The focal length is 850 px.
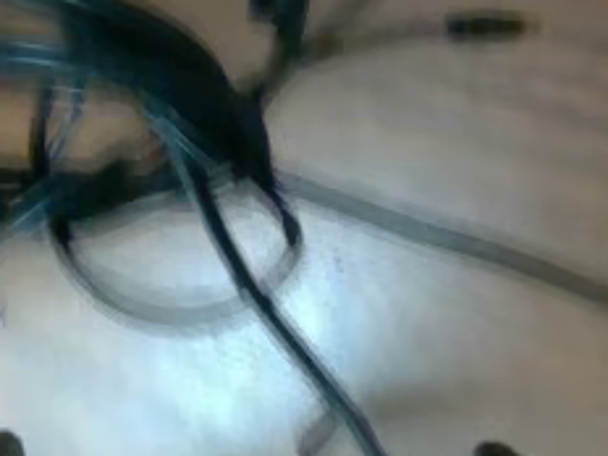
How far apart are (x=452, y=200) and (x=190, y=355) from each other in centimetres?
17.6

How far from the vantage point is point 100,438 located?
0.490m

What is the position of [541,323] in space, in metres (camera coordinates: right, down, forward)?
(0.076, 0.030, 0.280)

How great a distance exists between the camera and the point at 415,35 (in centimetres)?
28.7

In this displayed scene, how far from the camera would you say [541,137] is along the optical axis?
0.265 meters

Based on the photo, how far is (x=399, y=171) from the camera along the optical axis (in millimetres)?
305

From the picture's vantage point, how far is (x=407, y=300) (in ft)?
1.038

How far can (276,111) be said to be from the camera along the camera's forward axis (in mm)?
340

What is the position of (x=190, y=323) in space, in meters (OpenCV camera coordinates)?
(-0.055, 0.045, 0.410)

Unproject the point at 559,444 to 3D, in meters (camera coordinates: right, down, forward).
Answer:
(0.082, 0.070, 0.286)

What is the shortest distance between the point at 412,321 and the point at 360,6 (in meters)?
0.115

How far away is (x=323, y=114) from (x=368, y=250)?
0.054 m

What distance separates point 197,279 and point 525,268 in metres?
0.168

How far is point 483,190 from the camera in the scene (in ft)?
0.932

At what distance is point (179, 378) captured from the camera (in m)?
0.424

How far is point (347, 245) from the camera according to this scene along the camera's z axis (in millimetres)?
329
